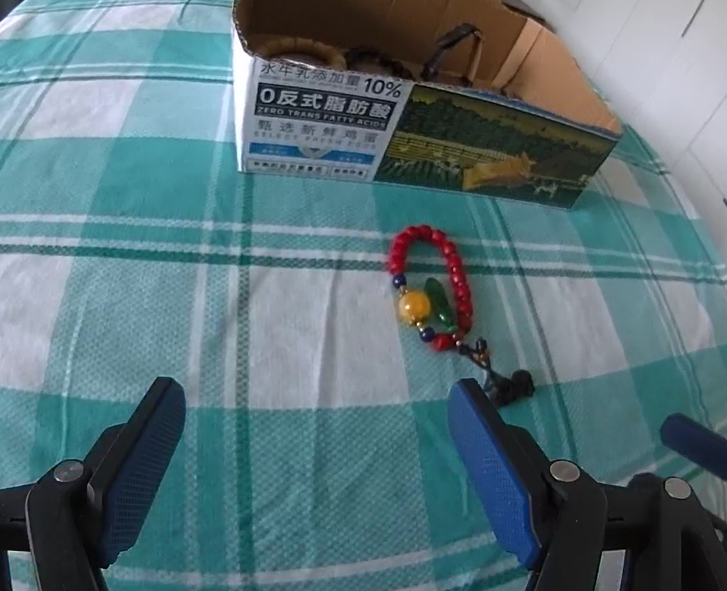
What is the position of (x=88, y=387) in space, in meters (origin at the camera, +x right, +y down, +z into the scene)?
(-0.107, 0.038, 0.140)

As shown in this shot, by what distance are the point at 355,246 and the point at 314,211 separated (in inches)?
1.16

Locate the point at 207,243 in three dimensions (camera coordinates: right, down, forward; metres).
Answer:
(-0.074, -0.025, 0.194)

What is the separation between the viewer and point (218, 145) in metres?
0.23

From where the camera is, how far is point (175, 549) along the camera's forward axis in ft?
0.40

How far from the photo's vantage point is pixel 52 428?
0.414 ft

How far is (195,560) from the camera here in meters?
0.12

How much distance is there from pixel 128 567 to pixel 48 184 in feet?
0.64

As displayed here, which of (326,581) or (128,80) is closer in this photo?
(326,581)

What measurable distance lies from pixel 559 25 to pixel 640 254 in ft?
7.99

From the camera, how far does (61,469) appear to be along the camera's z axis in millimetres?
64

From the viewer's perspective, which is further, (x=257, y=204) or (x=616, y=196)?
(x=616, y=196)

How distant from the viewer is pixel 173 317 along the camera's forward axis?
16.9 centimetres

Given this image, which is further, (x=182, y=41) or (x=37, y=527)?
(x=182, y=41)

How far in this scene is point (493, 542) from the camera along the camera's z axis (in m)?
0.16

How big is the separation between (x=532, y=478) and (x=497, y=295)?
166 millimetres

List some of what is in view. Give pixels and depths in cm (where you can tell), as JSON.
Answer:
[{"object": "open cardboard box", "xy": [491, 140], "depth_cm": 23.2}, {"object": "teal checked bed cover", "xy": [41, 243], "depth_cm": 16.3}, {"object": "red bead bracelet", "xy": [456, 271]}]

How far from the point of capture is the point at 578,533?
0.06m
